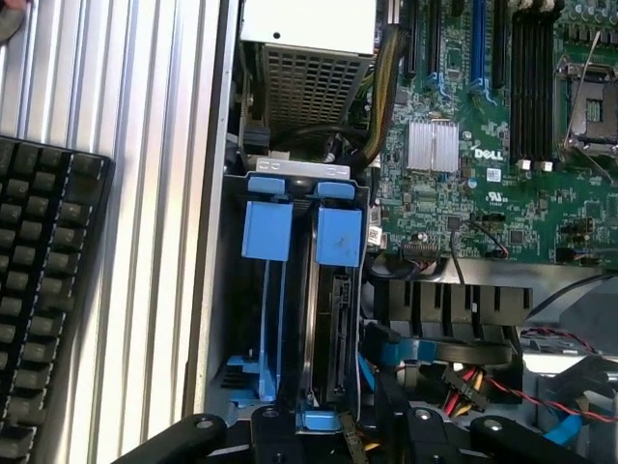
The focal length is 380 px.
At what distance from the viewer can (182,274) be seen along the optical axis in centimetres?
32.5

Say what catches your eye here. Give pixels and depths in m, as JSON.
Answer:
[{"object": "keyboard", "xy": [43, 291], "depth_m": 0.281}, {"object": "power supply", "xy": [307, 72], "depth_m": 0.193}, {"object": "ribbed table", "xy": [146, 193], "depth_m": 0.327}, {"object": "disk", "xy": [333, 330], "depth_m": 0.180}]

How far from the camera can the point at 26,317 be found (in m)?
0.280

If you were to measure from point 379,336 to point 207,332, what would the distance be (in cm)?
10.0

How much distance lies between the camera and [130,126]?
0.329 metres

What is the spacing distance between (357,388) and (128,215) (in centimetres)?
24.8

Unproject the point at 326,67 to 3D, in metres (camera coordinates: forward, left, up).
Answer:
(0.187, -0.009, 0.083)

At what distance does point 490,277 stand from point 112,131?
13.97 inches

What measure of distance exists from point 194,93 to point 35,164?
0.139 m

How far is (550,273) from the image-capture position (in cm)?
33.9

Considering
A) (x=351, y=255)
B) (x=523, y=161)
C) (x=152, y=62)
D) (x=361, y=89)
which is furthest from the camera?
(x=152, y=62)

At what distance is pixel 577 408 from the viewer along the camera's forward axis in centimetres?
19.9

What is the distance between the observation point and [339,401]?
178 millimetres

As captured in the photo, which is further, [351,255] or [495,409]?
[495,409]

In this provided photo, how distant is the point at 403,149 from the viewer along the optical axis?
323 mm

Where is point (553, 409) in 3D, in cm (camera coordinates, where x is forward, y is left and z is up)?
(21.0, -13.7, -9.6)

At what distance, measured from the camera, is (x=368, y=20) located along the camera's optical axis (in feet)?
0.575
